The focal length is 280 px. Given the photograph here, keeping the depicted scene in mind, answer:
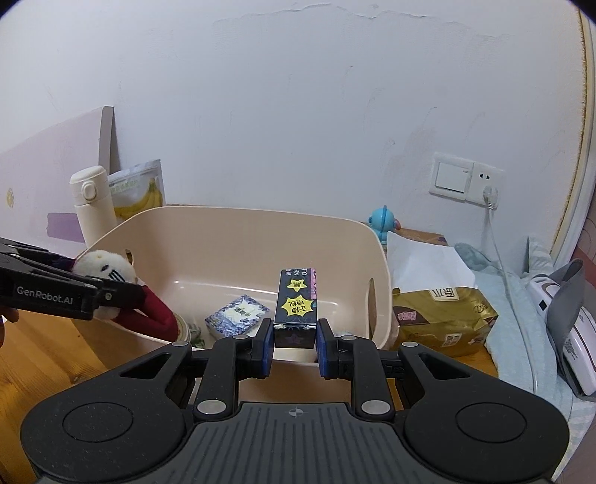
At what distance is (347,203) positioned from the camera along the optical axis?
57.5 centimetres

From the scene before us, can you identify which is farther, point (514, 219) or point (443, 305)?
point (514, 219)

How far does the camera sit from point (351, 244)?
0.311 metres

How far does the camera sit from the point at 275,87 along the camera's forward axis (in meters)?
0.474

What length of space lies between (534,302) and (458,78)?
1.408 feet

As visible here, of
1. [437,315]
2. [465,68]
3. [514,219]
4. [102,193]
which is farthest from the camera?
[514,219]

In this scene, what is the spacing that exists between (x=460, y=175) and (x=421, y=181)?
0.285ft

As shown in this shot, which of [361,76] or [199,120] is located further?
[199,120]

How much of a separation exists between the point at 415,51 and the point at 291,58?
0.241 m

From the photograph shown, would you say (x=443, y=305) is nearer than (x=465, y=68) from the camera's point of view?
Yes

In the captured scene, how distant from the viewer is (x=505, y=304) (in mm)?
334

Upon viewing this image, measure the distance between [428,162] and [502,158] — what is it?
0.176 m

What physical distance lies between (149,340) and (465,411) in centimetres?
16.6

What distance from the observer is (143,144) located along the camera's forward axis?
58.9 centimetres

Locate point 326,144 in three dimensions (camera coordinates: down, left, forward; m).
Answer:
(-0.234, -0.060, 0.518)

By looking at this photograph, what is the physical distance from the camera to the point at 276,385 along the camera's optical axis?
6.28 inches

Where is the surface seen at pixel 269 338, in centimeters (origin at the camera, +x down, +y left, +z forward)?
(3.2, 1.1, 11.1)

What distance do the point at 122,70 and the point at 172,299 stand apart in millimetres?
624

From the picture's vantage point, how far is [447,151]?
0.466 m

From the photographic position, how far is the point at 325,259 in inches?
13.11

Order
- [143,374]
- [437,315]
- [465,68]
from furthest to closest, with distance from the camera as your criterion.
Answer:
[465,68]
[437,315]
[143,374]

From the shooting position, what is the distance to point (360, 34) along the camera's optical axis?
1.252ft

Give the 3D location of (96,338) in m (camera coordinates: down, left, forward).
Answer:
(0.066, 0.171, 0.186)
